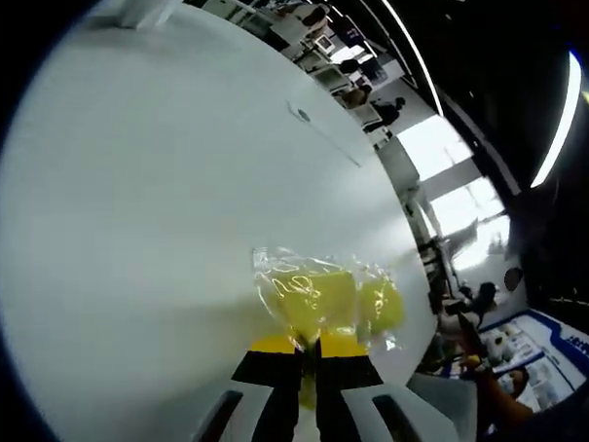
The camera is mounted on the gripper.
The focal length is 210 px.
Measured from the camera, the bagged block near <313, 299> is 4.5 inches away.
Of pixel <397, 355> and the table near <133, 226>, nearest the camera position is the table near <133, 226>.
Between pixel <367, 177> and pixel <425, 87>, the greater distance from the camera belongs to pixel <425, 87>.
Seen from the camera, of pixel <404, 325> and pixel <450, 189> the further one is pixel <450, 189>.
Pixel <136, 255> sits 4.0 inches from the camera.
